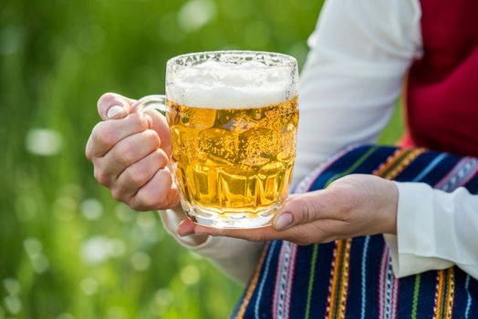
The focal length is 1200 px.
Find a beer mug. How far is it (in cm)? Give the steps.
Position in the image: (232, 133)
Edge pixels: (228, 51), (235, 226)
Apparent size = √((235 - 228)² + (226 - 51)²) = 175 px
Actual size ≈ 12.8 cm
Distance from the camera = focal length · actual size / apparent size = 1200 · 12.8 / 175 = 87.8 cm
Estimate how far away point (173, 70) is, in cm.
87.7
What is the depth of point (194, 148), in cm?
87.6
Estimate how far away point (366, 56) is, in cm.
113.2
